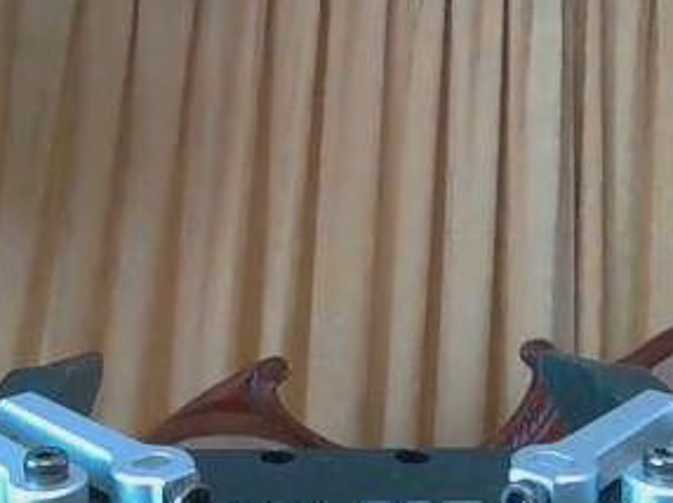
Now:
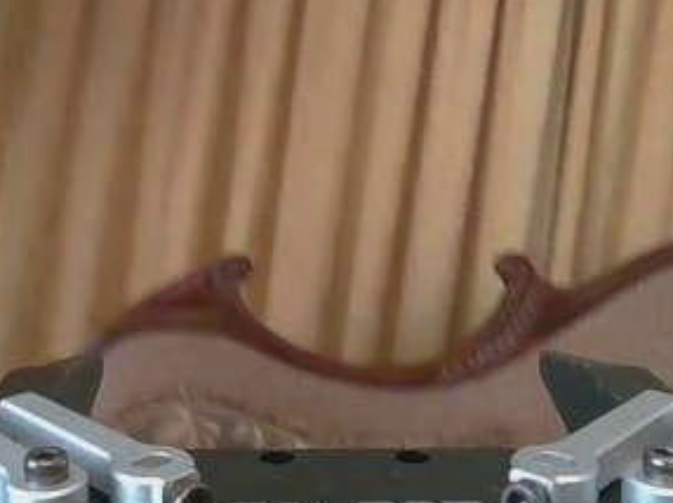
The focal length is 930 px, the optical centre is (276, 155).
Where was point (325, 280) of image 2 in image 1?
[360, 391]
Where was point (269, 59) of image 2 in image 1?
[291, 182]
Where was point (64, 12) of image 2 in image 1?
[99, 151]
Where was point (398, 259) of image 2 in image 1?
[430, 366]
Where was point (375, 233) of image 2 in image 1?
[404, 341]
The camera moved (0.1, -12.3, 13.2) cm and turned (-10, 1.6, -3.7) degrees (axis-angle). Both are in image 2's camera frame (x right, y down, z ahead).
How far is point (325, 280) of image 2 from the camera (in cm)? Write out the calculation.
In image 1: (360, 391)
Lens distortion: small
With the camera's turn undone = (360, 391) rotated by (10, -1.6, 3.7) degrees = (322, 228)
Disparity in y = 228 − 280 = -52 px
Pixels from centre = 228 − 155 = 73 px
Depth = (focal length × move down − pixels from centre × move ahead) / disparity = (930 × (-12.3) − 73 × 13.2) / (-52) = (-11439 − 963.6) / (-52) = -12402.6 / (-52) = 238.5 cm
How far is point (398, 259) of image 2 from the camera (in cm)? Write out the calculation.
In image 1: (430, 366)
Lens distortion: small
With the camera's turn undone = (430, 366) rotated by (10, -1.6, 3.7) degrees = (392, 208)
Disparity in y = 208 − 259 = -51 px
Pixels from centre = 208 − 155 = 53 px
Depth = (focal length × move down − pixels from centre × move ahead) / disparity = (930 × (-12.3) − 53 × 13.2) / (-51) = (-11439 − 699.6) / (-51) = -12138.6 / (-51) = 238.0 cm
